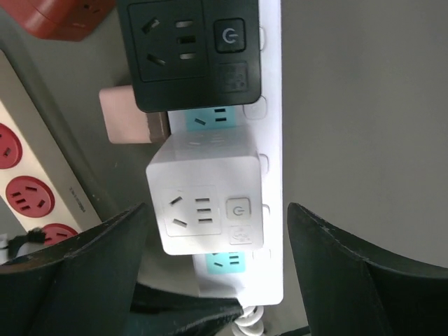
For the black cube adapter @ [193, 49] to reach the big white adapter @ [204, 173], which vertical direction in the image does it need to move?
down
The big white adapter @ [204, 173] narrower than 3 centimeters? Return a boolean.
False
